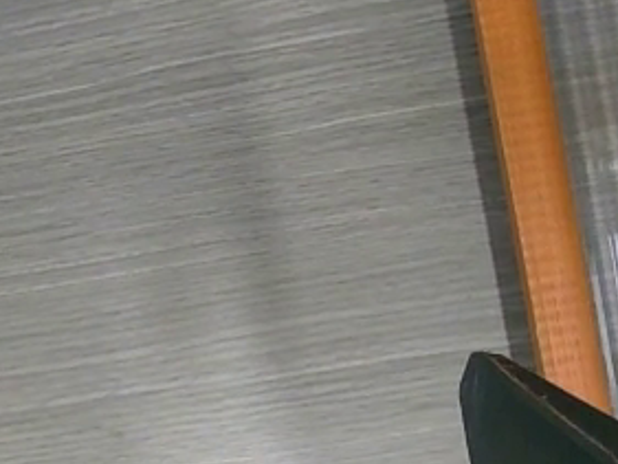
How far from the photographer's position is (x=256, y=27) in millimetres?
321

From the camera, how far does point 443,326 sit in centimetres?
32.2

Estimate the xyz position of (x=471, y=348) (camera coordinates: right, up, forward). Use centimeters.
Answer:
(5.9, -4.3, 32.2)

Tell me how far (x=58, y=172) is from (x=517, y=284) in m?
0.176

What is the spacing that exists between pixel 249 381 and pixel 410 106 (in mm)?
118

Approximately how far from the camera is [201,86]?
1.053ft

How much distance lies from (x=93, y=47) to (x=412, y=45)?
0.388 feet

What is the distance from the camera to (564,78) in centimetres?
31.8

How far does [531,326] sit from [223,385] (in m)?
0.113

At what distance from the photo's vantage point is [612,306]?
319mm

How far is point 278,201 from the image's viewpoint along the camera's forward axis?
1.054ft

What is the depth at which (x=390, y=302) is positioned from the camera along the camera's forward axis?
12.66 inches

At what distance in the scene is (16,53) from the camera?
12.62 inches

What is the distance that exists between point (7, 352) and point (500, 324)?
18.6cm

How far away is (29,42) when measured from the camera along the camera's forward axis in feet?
1.052

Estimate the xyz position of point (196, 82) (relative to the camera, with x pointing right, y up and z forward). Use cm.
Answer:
(-4.2, 5.6, 32.1)

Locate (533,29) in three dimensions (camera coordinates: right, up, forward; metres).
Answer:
(0.075, 0.068, 0.300)

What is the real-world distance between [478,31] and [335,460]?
0.162 m
